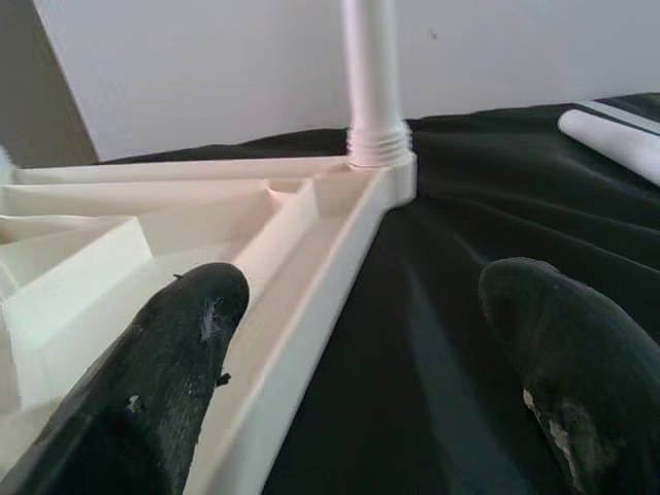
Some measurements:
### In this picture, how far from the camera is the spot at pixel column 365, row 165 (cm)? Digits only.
34.7

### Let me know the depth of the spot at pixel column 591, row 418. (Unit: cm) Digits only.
6.4

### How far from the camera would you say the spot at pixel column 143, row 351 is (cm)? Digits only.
6.3

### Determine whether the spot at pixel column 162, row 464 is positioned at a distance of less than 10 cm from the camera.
yep

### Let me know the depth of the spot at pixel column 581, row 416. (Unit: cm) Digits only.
6.6

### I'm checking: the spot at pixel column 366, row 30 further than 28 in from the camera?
nope

